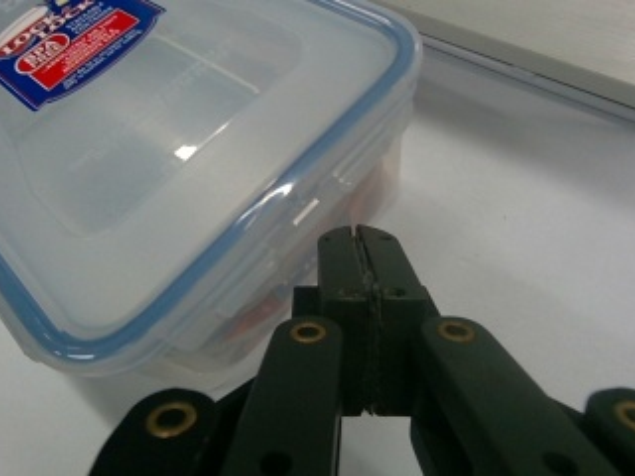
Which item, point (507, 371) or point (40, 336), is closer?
point (507, 371)

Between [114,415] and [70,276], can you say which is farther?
[114,415]

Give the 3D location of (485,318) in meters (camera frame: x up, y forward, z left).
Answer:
(-0.027, 0.147, -0.057)

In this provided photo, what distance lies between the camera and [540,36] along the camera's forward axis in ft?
0.590

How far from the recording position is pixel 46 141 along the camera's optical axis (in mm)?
126

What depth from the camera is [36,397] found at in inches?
6.37

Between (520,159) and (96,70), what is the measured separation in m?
0.157

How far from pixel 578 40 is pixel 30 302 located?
0.700ft

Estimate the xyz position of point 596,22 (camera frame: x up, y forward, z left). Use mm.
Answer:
(90, 179, -117)

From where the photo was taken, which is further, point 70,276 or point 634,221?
point 634,221

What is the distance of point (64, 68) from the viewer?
0.456 feet

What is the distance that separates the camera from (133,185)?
0.117 m

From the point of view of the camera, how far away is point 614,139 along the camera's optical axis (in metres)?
0.168

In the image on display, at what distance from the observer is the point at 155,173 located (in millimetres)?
118

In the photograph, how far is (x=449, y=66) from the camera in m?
0.200

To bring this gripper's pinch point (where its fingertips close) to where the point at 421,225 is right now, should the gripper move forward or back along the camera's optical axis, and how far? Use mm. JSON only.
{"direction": "forward", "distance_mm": 54}

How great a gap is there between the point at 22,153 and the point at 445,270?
0.463 ft

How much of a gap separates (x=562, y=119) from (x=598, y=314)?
8.2cm

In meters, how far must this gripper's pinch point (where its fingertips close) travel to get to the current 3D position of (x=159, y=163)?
0.059

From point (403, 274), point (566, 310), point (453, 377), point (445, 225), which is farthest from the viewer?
point (445, 225)

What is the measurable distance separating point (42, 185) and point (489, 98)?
0.173 metres

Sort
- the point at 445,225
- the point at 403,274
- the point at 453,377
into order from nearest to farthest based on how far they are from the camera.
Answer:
the point at 453,377
the point at 403,274
the point at 445,225

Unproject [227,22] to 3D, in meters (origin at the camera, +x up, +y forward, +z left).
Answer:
(0.071, 0.142, 0.030)

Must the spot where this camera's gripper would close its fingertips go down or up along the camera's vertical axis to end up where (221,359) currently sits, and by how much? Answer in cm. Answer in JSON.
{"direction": "down", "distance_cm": 3.7}

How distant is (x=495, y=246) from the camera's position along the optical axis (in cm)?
15.7

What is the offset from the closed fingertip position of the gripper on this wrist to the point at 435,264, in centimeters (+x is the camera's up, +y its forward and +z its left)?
(-0.3, 4.6, -3.5)

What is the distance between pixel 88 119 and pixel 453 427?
12.7 centimetres
